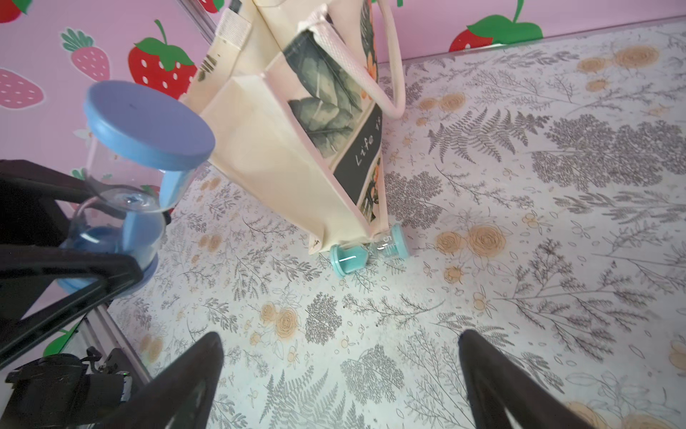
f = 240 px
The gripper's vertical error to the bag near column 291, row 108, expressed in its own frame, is 7 centimeters up.
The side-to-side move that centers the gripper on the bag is 4 centimeters left.
